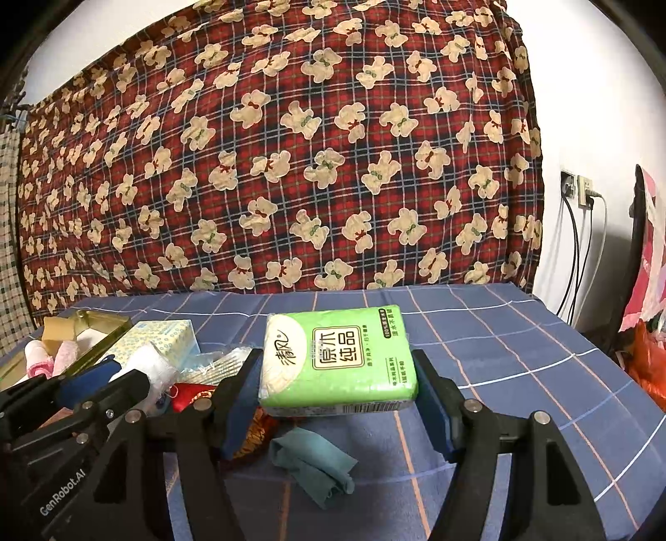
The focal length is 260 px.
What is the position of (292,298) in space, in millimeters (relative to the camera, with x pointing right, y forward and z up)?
(-80, 466, -22)

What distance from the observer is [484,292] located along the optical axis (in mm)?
457

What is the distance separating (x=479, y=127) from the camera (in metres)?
0.390

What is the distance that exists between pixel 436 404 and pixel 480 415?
0.057 ft

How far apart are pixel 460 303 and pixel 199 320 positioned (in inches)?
18.03

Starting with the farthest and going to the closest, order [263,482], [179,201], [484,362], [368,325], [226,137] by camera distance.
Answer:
[179,201]
[226,137]
[484,362]
[263,482]
[368,325]

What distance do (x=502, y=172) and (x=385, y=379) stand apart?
0.547 metres

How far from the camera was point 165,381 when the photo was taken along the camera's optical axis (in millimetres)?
129

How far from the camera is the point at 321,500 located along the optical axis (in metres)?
0.123

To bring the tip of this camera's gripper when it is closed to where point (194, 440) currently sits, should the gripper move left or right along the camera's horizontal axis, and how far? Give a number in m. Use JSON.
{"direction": "left", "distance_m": 0.042}

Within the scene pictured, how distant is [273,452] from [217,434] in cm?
11.9

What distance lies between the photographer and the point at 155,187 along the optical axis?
1.285 ft

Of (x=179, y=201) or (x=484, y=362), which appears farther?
(x=179, y=201)

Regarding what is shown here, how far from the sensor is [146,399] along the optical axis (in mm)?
113

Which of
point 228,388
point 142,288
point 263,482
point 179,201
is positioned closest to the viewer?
point 228,388

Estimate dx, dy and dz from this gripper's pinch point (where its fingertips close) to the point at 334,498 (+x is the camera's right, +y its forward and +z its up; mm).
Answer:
(-2, 1, -108)

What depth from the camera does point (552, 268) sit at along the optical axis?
1.642 ft

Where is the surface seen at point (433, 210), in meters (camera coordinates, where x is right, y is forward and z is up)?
(0.188, 0.451, 0.146)

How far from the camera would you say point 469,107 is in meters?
0.370

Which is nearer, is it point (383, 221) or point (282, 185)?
point (282, 185)

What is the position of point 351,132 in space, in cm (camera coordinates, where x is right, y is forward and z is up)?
(2.8, 39.7, 27.6)

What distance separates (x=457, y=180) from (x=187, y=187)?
1.713 ft

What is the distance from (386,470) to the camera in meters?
0.151

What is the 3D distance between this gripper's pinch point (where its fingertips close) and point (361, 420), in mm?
112

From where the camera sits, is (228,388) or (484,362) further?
(484,362)

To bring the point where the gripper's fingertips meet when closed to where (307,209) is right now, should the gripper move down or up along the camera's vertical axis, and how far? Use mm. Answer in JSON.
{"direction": "up", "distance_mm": 177}

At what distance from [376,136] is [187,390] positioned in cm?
47.3
